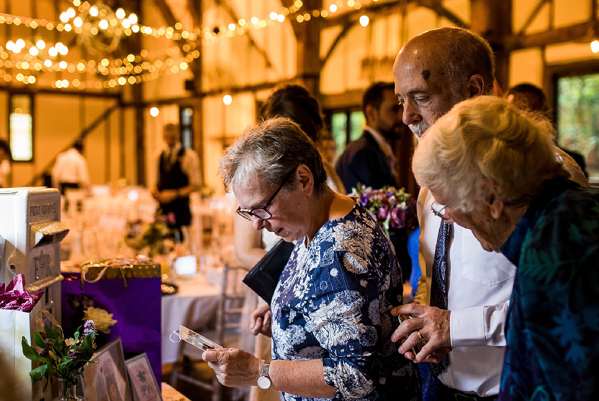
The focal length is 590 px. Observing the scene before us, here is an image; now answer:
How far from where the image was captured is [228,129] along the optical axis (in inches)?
485

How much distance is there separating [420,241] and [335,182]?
2.40ft

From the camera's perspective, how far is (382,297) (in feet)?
4.65

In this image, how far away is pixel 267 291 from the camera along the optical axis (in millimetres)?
1872

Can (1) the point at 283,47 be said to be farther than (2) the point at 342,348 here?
Yes

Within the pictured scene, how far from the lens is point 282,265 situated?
6.14 ft

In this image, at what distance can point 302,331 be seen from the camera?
1457mm

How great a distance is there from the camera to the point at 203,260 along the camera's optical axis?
181 inches

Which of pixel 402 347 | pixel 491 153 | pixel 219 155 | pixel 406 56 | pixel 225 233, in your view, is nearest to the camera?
pixel 491 153

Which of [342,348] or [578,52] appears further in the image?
[578,52]

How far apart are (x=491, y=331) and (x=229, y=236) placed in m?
5.37

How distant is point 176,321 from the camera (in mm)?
3838

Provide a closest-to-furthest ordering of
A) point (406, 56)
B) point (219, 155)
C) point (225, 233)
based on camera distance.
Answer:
1. point (406, 56)
2. point (225, 233)
3. point (219, 155)

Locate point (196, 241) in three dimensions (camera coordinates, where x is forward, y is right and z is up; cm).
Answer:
(482, -85, -33)

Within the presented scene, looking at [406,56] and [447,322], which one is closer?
[447,322]

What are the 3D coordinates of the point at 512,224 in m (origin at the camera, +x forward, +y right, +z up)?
(1.08, 0.38, -0.04)

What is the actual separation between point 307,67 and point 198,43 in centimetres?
419

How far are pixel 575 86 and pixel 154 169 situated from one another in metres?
10.8

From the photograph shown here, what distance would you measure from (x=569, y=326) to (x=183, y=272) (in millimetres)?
3569

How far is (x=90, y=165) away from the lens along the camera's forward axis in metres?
15.3

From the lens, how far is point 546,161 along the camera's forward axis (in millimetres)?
1054

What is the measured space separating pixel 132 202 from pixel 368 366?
8050 mm

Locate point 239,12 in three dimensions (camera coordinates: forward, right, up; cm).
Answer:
(1201, -122, 382)
